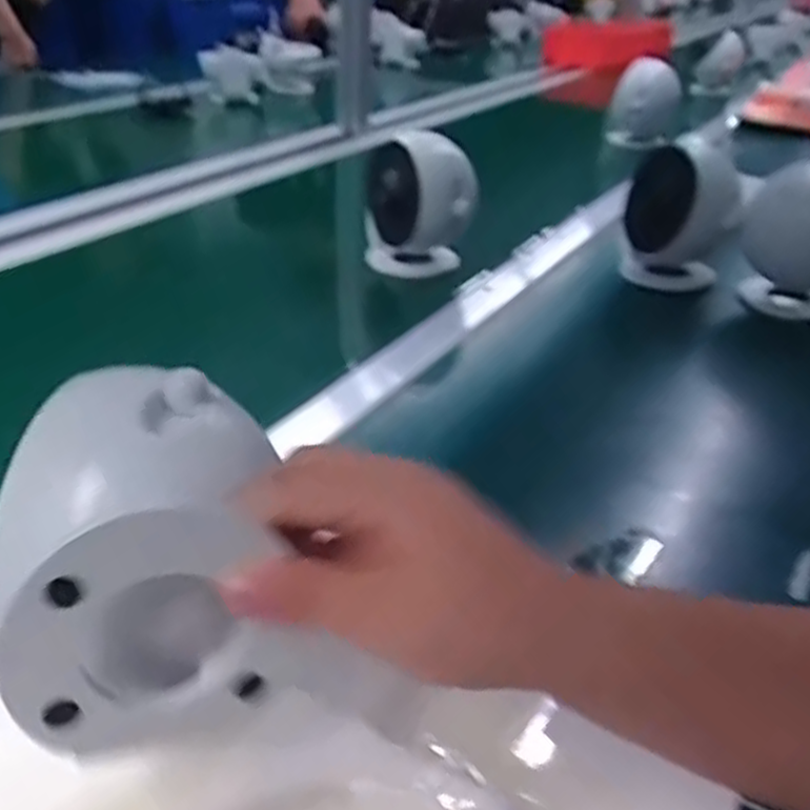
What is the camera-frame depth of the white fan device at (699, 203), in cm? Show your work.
Opposite edges: (714, 144), (646, 288)
Actual size parallel to the image plane ≈ 15.8 cm
Size in the image = √((714 - 646)² + (288 - 144)²) = 159 px
Focal length ≈ 840 px
Distance = focal length × actual size / size in the image = 840 × 15.8 / 159 = 83.5 cm
